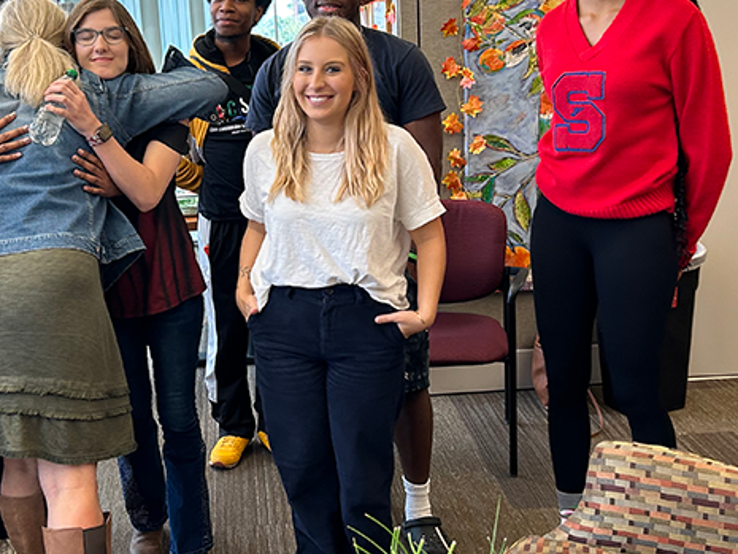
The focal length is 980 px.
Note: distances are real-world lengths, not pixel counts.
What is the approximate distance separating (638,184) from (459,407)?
1.69 metres

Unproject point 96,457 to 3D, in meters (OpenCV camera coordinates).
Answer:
(-0.55, 0.36, 1.93)

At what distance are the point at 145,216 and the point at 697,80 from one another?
133 cm

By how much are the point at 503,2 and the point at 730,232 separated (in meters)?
1.28

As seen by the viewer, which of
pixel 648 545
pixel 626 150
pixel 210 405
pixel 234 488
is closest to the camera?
pixel 648 545

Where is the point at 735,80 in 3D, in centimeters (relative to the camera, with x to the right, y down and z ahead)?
(137, -75, 385)

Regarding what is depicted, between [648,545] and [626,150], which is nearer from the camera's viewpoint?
[648,545]

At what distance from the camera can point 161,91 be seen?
2.06m

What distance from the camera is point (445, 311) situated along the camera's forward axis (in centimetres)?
348

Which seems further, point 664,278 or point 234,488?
point 234,488

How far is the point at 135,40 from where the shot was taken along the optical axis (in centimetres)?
211

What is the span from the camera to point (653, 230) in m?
2.43

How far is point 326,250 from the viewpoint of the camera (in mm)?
2072

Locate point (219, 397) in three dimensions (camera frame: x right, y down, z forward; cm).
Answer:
(-52, 42, 339)

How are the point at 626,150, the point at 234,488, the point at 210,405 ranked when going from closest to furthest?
the point at 626,150 < the point at 234,488 < the point at 210,405

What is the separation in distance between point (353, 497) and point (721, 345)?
241 cm

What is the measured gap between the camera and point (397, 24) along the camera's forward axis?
3.67m

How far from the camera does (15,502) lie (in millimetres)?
2075

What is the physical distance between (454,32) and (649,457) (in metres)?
2.19

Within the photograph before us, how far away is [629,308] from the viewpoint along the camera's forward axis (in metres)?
2.45

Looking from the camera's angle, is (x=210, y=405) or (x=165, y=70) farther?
(x=210, y=405)

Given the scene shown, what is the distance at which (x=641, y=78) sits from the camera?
2.37m

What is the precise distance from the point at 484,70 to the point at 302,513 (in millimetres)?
2030
